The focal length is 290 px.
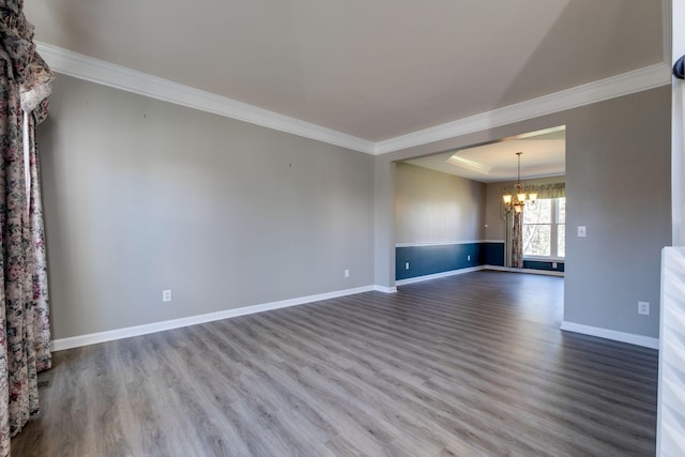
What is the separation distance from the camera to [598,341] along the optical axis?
2906mm

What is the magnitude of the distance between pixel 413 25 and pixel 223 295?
3.44m

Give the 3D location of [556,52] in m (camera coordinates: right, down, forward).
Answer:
(1.88, -1.55, 2.54)

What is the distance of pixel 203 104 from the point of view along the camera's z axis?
11.3 feet

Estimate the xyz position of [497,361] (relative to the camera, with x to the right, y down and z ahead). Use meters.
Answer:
(1.33, 1.14, 2.48)

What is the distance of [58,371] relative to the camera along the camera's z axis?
2.24 metres

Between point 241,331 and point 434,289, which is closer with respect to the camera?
point 241,331

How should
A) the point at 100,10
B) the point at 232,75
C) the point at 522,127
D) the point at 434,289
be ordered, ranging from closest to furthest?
1. the point at 100,10
2. the point at 232,75
3. the point at 522,127
4. the point at 434,289

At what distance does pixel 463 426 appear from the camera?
165 centimetres

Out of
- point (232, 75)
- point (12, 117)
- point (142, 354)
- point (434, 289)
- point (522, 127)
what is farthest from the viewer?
point (434, 289)

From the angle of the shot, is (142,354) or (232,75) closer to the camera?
(142,354)

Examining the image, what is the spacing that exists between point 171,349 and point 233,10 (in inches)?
114

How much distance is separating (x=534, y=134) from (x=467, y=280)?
3778mm

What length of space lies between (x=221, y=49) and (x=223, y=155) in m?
1.30

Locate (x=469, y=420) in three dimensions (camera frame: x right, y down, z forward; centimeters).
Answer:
(75, 113, 170)

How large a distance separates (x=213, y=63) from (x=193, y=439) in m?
3.04

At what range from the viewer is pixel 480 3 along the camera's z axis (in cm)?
201

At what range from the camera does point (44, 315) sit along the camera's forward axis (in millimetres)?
2348

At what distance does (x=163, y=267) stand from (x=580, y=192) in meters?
4.68

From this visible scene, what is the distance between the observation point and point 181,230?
327 centimetres

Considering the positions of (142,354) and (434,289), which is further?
(434,289)

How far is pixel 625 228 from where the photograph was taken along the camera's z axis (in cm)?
294

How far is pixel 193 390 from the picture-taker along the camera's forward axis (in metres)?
2.02
